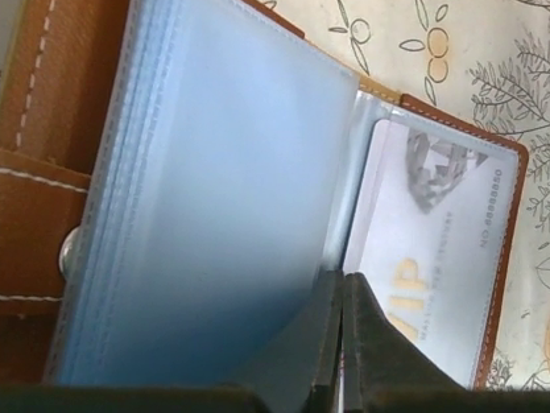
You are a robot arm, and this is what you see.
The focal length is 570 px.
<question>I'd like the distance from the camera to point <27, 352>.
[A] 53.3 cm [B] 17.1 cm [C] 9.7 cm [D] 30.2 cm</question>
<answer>[C] 9.7 cm</answer>
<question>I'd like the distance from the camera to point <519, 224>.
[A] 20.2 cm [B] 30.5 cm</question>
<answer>[A] 20.2 cm</answer>
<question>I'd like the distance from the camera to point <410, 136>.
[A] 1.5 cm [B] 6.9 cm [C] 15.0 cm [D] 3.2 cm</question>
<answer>[C] 15.0 cm</answer>
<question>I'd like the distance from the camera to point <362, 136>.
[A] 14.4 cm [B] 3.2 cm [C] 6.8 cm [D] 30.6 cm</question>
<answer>[A] 14.4 cm</answer>
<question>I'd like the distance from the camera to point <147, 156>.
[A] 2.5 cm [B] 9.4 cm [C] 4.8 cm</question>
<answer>[B] 9.4 cm</answer>
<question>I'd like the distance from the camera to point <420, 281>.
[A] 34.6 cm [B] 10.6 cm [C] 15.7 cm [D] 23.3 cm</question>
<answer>[C] 15.7 cm</answer>
